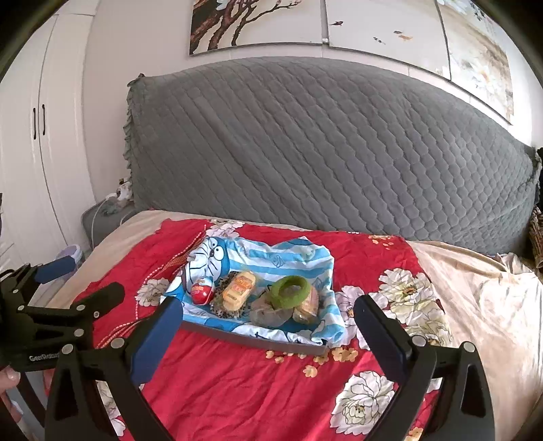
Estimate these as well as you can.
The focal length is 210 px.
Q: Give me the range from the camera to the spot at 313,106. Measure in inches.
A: approx. 21.3 inches
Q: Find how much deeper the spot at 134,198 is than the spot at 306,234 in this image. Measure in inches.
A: approx. 7.7 inches
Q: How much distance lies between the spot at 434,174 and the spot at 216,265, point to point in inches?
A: approx. 29.5 inches
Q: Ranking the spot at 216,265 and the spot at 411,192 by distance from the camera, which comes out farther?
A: the spot at 411,192
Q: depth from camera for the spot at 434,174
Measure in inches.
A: approx. 20.7 inches
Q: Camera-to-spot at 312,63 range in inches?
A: approx. 19.8 inches
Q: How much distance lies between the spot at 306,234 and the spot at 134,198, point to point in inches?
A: approx. 29.8 inches
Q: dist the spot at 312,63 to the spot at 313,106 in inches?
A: approx. 7.1 inches
